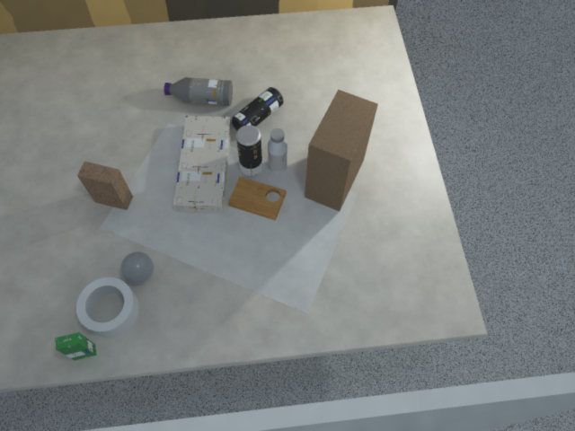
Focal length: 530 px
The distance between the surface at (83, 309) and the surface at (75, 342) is 9.3 cm.
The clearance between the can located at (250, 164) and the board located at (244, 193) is 1.3 cm.
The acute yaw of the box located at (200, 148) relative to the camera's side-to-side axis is 88 deg.
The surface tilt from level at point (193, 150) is 0 deg.
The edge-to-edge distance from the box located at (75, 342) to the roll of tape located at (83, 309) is 1.7 cm.
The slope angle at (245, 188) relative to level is 0 deg.
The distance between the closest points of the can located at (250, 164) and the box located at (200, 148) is 2.9 cm.
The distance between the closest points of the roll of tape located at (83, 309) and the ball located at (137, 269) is 0.7 cm.
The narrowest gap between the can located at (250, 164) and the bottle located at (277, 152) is 1.4 cm.
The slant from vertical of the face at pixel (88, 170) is 90 deg.
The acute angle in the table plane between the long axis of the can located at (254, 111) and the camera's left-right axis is 46 deg.
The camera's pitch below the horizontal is 63 deg.
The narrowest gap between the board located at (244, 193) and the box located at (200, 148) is 0.9 cm.
